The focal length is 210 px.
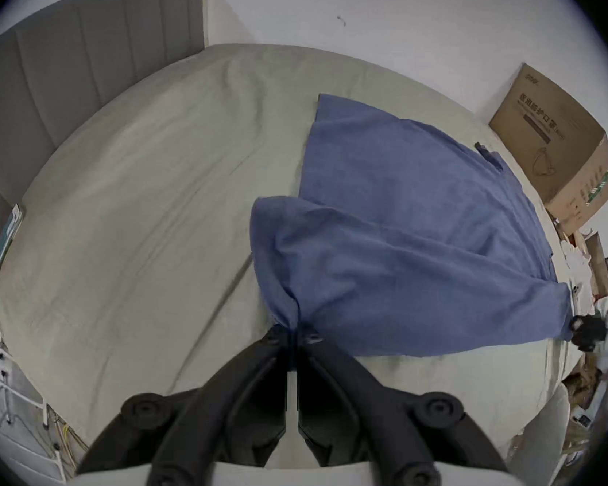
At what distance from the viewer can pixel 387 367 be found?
0.128 metres

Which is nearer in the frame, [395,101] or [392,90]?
[395,101]

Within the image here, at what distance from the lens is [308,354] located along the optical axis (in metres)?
0.078

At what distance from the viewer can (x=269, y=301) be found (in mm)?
137

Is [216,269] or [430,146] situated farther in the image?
[430,146]

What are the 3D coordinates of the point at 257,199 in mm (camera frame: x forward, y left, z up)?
(176, 40, 38)

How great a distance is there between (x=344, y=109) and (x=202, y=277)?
31.3cm

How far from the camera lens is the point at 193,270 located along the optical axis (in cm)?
13.8

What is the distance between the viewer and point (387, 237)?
0.171 m

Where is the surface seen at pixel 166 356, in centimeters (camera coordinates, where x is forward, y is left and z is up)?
(10.5, 9.1, -7.7)

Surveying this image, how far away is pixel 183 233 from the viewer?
151mm

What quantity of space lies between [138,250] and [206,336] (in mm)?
93

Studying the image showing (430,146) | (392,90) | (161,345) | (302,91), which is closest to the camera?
(161,345)

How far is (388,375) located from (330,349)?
8.6 centimetres

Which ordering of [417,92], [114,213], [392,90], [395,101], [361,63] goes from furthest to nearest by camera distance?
1. [361,63]
2. [417,92]
3. [392,90]
4. [395,101]
5. [114,213]

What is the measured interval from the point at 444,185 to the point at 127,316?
366 millimetres

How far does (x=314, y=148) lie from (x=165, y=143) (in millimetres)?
186

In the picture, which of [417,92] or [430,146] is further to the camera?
[417,92]

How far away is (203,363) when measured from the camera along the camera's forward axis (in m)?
0.109

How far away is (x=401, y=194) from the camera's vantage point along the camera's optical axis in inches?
8.12

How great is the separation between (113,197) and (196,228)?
0.388ft

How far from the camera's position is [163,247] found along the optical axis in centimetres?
14.2

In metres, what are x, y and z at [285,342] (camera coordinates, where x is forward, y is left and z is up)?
(0.088, 0.008, -0.046)
